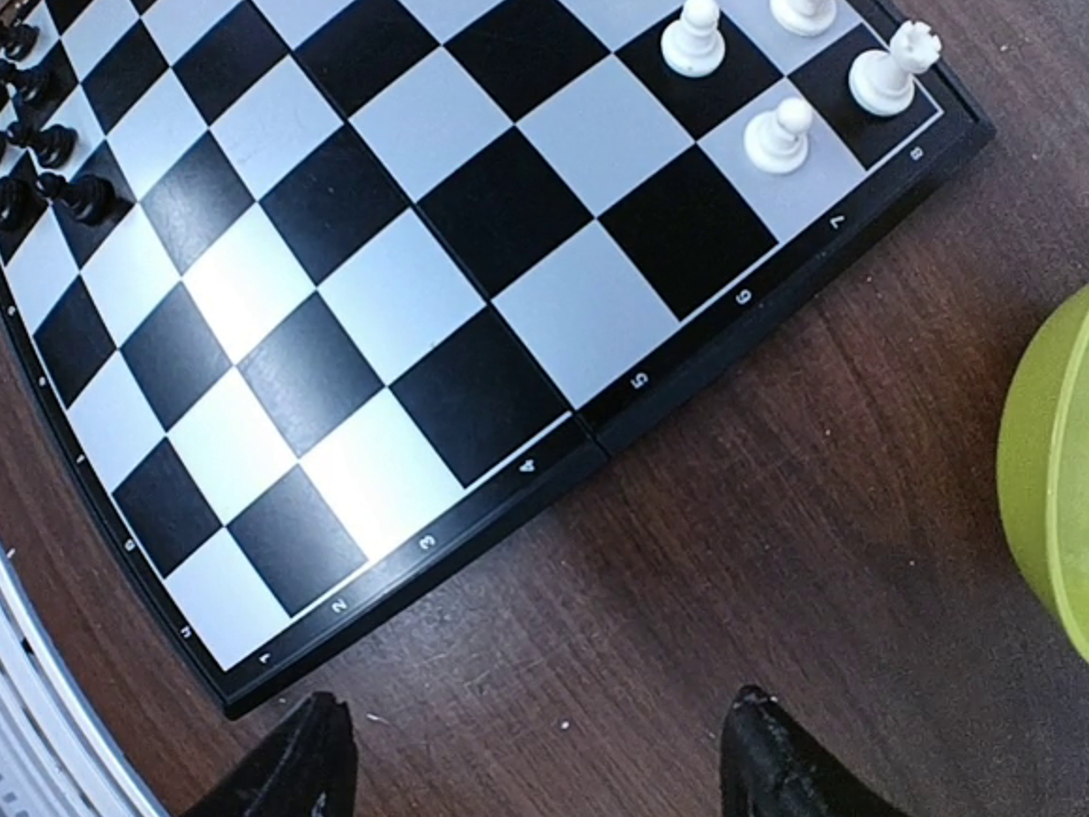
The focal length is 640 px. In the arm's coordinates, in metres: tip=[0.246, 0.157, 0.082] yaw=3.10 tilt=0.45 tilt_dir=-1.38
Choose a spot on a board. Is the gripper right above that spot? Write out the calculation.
Board: at (432, 239)
Going straight down, the gripper lands at: (564, 595)
Offset right in the picture ≈ -0.029 m
Offset up in the picture ≈ 0.092 m
Picture right, in the arm's axes = (cos(yaw), sin(yaw)) = (cos(3.10), sin(3.10)) = (-0.999, 0.042)
Picture up, in the arm's axes = (-sin(yaw), cos(yaw)) = (-0.042, -0.999)
Move = offset right × picture right + offset up × picture up = -0.029 × (-0.999, 0.042) + 0.092 × (-0.042, -0.999) = (0.025, -0.093) m
New position = tip + move = (0.246, 0.157) + (0.025, -0.093) = (0.271, 0.064) m
Distance to move = √(0.025² + (-0.093)²) = 0.096 m
Lined up (within 0.02 m)? 0.096 ≥ 0.02, so no
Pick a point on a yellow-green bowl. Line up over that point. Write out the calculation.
Yellow-green bowl: at (1059, 417)
Going straight down, the gripper lands at: (564, 595)
Offset right in the picture ≈ 0.108 m
Offset up in the picture ≈ 0.046 m
Picture right, in the arm's axes = (cos(yaw), sin(yaw)) = (cos(3.10), sin(3.10)) = (-0.999, 0.042)
Picture up, in the arm's axes = (-sin(yaw), cos(yaw)) = (-0.042, -0.999)
Move = offset right × picture right + offset up × picture up = 0.108 × (-0.999, 0.042) + 0.046 × (-0.042, -0.999) = (-0.110, -0.041) m
New position = tip + move = (0.246, 0.157) + (-0.110, -0.041) = (0.136, 0.116) m
Distance to move = √((-0.110)² + (-0.041)²) = 0.117 m
Already lined up (within 0.02 m)? 0.117 ≥ 0.02, so no
